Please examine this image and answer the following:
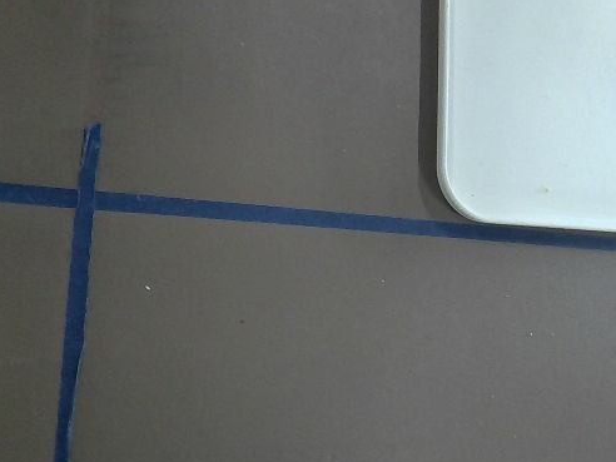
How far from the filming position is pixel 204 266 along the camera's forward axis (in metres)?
0.312

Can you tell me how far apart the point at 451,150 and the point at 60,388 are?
261 millimetres

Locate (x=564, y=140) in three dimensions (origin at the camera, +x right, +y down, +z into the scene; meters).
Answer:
(0.174, -0.061, 0.400)

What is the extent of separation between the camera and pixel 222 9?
0.327 m

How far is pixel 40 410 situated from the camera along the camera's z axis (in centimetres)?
27.9

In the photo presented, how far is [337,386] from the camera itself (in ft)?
1.091

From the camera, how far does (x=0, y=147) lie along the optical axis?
0.925 ft

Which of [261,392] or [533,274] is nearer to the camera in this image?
[261,392]

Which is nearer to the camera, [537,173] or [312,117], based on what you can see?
[312,117]

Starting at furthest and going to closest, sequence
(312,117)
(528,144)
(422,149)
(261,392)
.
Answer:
1. (528,144)
2. (422,149)
3. (312,117)
4. (261,392)

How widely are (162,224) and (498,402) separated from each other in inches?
9.28

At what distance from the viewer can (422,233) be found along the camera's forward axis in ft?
1.180

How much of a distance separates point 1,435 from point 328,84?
25.3 cm

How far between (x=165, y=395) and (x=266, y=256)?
0.091 m

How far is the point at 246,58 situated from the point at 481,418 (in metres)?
0.260

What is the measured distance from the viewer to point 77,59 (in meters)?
0.298

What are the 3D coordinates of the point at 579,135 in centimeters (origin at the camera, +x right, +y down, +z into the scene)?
(18.6, -6.5, 40.6)

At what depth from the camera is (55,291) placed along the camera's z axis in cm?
28.5

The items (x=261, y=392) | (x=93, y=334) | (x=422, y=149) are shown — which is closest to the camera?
(x=93, y=334)

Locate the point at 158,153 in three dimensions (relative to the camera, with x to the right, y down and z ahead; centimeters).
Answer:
(-7.9, -4.1, 30.8)

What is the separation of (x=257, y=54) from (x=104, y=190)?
0.115 m

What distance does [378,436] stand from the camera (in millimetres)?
339
